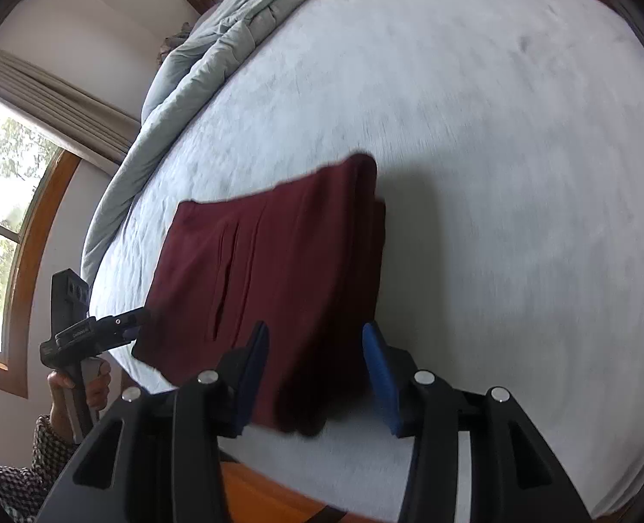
Of the point at x=300, y=384 and the point at x=371, y=76, the more remote from the camera is the point at x=371, y=76.
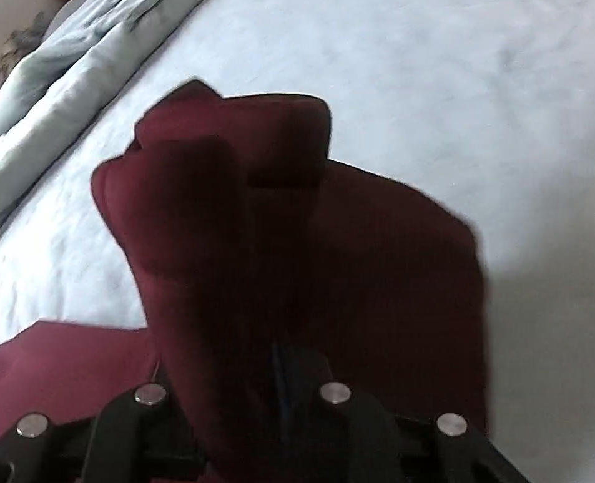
Of the point at x=141, y=35 and the point at x=112, y=266, the more remote from the camera is the point at x=141, y=35.
